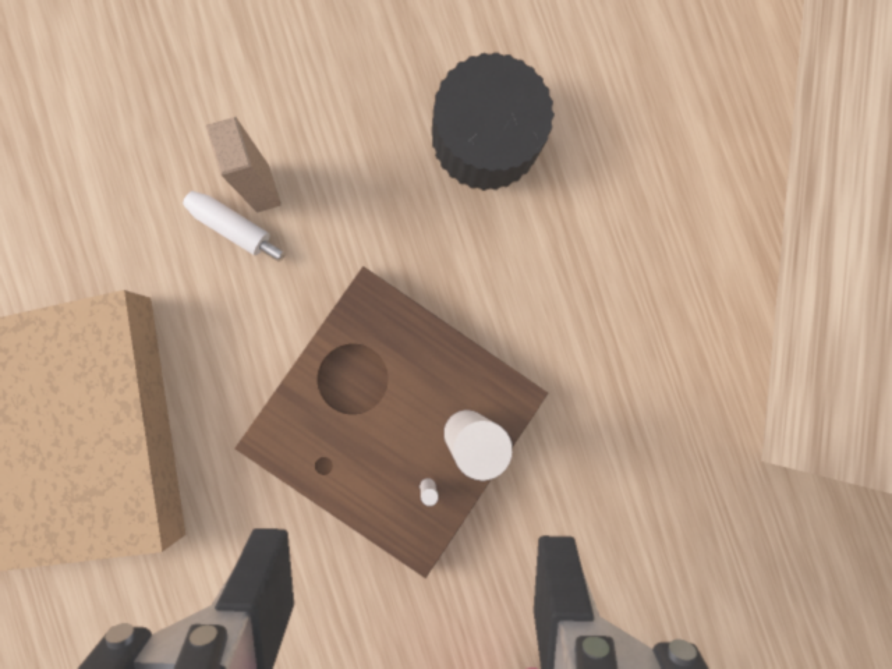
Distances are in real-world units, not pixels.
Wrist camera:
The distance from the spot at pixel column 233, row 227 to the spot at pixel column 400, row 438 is 12cm.
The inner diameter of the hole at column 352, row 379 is 3cm.
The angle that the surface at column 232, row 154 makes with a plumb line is 90 deg.
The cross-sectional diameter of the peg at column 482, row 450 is 2cm.
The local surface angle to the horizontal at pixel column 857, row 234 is 90 deg.
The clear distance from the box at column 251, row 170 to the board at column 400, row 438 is 5cm.
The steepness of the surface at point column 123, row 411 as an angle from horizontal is 16 deg.
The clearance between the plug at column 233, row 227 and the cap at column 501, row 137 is 8cm.
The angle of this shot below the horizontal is 85 deg.
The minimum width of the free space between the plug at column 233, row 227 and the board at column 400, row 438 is 3cm.
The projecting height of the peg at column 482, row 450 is 6cm.
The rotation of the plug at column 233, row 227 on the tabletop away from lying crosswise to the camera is 32 deg.
